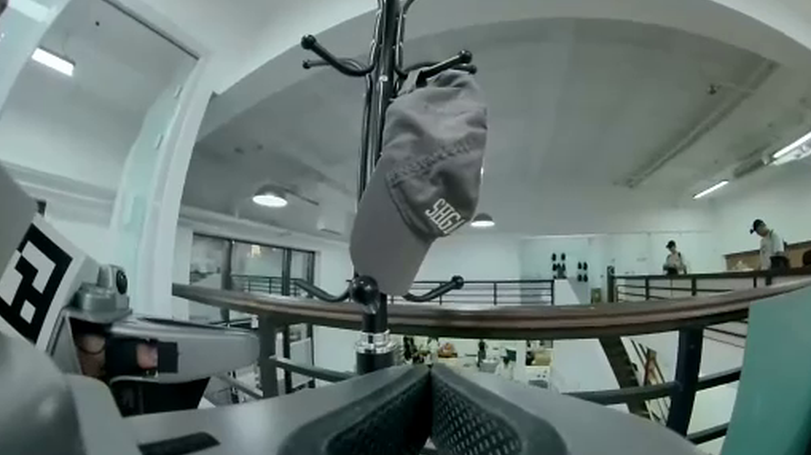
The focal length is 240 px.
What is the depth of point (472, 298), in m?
5.96
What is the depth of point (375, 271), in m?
0.26
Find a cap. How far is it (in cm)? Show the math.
Location: (419, 196)
Endpoints: (376, 168), (477, 198)
Size in pixels = sqrt((477 - 376)**2 + (198 - 168)**2) = 105 px
Actual size ~ 10.9 cm
Depth = focal length * actual size / size in pixels = 240 * 10.9 / 105 = 24.9 cm
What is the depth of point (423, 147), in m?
0.23
